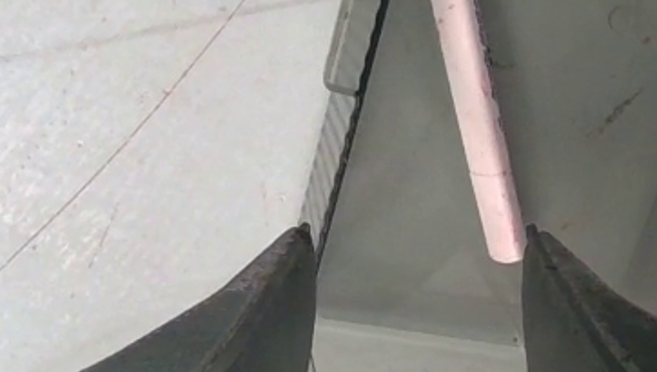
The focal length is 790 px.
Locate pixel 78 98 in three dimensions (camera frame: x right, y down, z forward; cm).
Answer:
(-7.0, -2.5, 23.1)

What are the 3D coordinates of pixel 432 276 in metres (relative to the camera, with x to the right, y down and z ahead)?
(0.035, 0.030, 0.258)

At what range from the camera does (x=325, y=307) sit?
25.8 centimetres

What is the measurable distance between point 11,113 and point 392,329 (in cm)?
13.4

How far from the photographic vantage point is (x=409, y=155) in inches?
9.62

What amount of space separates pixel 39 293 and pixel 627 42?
19.7 cm

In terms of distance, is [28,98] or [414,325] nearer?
[28,98]

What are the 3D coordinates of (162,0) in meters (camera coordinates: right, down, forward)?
(-0.046, -0.052, 0.224)

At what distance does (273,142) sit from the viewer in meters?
0.24

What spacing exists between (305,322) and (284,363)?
21 millimetres

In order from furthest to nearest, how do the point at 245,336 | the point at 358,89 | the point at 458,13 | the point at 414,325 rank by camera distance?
the point at 414,325 → the point at 458,13 → the point at 358,89 → the point at 245,336

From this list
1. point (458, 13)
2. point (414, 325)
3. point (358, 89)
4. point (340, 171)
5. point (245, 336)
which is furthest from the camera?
point (414, 325)

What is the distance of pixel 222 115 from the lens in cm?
23.6

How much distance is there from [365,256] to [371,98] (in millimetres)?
52

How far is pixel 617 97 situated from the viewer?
0.797ft

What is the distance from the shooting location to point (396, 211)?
0.25 m

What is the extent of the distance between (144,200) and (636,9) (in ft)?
0.53

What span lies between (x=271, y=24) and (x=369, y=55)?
5.6 centimetres

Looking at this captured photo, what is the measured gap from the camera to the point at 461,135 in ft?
0.80

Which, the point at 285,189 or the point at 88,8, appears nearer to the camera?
the point at 88,8

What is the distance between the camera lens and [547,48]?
23.7 centimetres

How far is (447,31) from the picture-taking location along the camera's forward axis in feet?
0.73

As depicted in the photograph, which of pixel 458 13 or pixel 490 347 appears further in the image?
pixel 490 347
